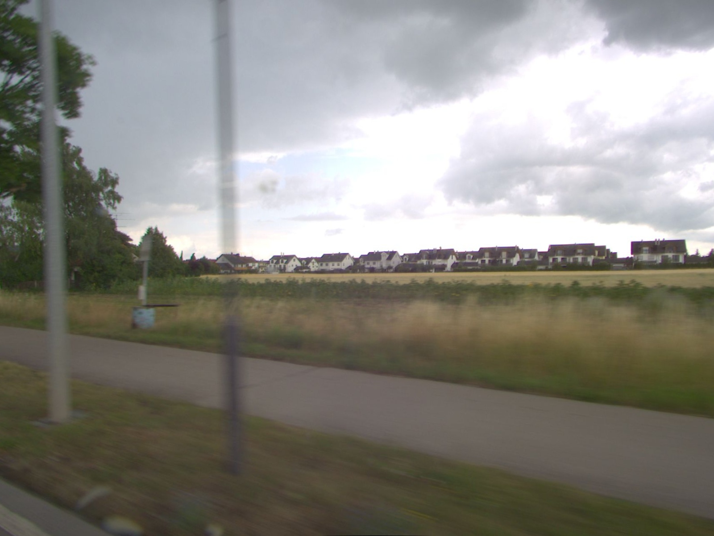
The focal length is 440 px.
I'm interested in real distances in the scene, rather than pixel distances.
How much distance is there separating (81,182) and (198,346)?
44.5 m

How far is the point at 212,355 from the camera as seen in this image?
29.6ft

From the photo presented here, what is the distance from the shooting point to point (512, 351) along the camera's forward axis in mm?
6795

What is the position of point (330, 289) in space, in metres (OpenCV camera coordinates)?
(-1.90, 1.46, 31.39)

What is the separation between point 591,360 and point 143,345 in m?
9.50

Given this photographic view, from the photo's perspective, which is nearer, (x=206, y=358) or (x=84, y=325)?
(x=206, y=358)

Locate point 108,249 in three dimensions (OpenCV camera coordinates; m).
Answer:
(-28.38, -2.00, 51.31)

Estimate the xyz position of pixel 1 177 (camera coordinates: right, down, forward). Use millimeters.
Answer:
(-5703, -1400, 7293)

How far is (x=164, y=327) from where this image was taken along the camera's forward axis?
467 inches

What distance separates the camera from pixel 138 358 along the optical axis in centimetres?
884

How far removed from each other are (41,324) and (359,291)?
1834cm

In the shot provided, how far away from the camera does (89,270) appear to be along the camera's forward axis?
49.8m

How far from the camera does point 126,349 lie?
393 inches

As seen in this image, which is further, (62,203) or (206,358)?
(206,358)

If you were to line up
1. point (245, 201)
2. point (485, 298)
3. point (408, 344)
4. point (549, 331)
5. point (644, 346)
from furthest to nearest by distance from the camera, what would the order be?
point (485, 298) → point (408, 344) → point (549, 331) → point (644, 346) → point (245, 201)

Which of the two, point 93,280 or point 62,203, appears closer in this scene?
point 62,203

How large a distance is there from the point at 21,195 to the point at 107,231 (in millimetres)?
48220

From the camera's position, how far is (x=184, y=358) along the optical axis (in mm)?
8904

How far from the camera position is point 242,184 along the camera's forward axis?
3.25m

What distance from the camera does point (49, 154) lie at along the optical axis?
4813mm

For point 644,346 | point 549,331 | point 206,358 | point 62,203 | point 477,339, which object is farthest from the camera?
point 206,358

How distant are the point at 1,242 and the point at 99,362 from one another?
1913 inches

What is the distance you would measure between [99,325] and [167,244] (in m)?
46.3
